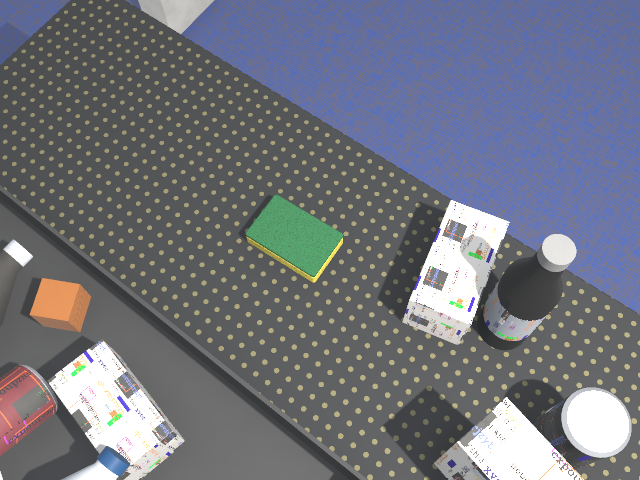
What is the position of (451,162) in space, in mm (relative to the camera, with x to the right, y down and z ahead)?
(364, -214, 2027)

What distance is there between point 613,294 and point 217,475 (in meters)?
1.381

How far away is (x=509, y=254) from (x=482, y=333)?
0.370 feet

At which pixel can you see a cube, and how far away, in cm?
[60, 305], 82.6 cm

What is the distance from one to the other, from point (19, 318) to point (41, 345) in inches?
1.78

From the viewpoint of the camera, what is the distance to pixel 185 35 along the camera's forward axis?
7.254 ft

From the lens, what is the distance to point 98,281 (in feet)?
2.902

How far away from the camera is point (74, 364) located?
2.511ft

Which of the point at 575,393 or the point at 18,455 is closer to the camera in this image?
the point at 575,393

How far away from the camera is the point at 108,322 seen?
864 millimetres

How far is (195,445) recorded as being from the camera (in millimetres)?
806

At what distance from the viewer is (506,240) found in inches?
35.55

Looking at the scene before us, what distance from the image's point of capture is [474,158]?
2031 millimetres

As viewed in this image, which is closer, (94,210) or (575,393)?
(575,393)

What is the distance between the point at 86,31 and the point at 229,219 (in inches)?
14.43

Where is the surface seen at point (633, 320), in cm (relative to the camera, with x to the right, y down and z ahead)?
(36.8, 9.5, 86.1)

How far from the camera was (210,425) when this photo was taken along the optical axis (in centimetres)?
81.5

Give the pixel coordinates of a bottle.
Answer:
(525, 294)

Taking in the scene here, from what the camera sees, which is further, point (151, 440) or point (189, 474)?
point (189, 474)
